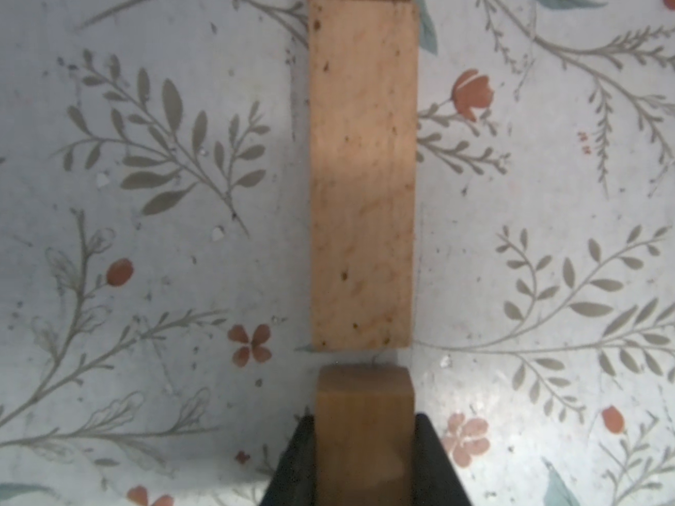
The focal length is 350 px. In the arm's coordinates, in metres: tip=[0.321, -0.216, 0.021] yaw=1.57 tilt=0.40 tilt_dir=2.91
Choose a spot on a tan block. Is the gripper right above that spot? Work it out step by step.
Tan block: pixel (365, 464)
Spot straight below the gripper: (361, 431)
Gap right in the image ≈ -0.001 m
Gap up in the image ≈ -0.001 m
Image right, in the arm's axes = (cos(yaw), sin(yaw)) = (cos(1.57), sin(1.57)) = (0.001, 1.000)
Image up, in the arm's axes = (-sin(yaw), cos(yaw)) = (-1.000, 0.001)
Move = gap right × image right + gap up × image up = -0.001 × (0.001, 1.000) + (-0.001) × (-1.000, 0.001) = (0.001, -0.001) m
Goal = tip + move = (0.321, -0.216) + (0.001, -0.001) = (0.322, -0.217) m
Length of the move = √(0.001² + (-0.001)²) = 0.001 m
Lined up (within 0.02 m)? 0.001 < 0.02, so yes
